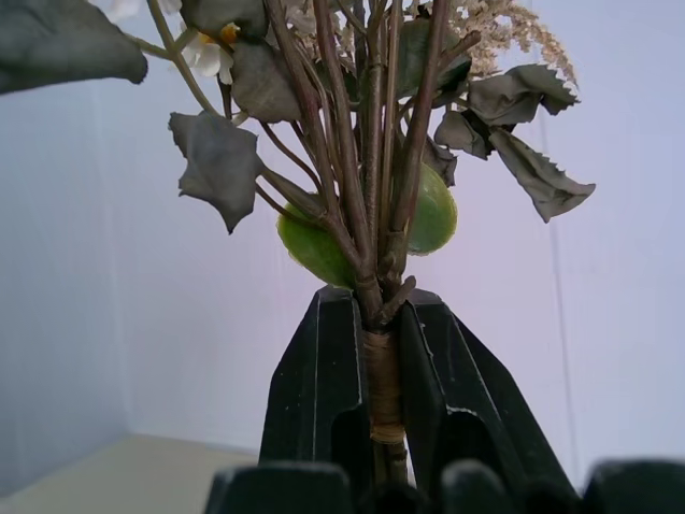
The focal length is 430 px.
* **lens-to-surface at [588, 304] distance:** 501 millimeters
* **sensor-to-surface at [372, 186] distance:** 94 millimeters
* **the surface at [311, 315] distance from lens:** 86 millimeters
* **the surface at [389, 384] z-depth:** 86 millimeters
* **the surface at [255, 177] camera depth:** 99 millimeters
